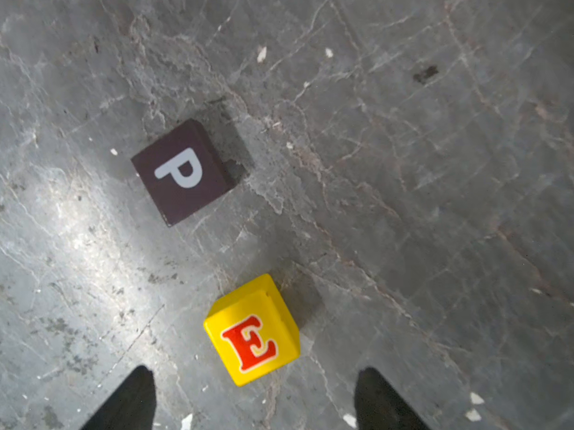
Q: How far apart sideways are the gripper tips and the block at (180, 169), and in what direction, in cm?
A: 3.1 cm left, roughly.
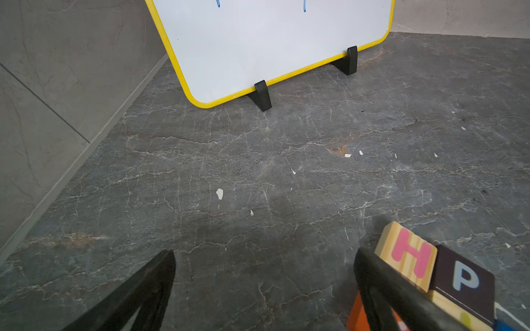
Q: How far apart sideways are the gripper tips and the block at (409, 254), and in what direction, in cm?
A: 9.7 cm right, roughly.
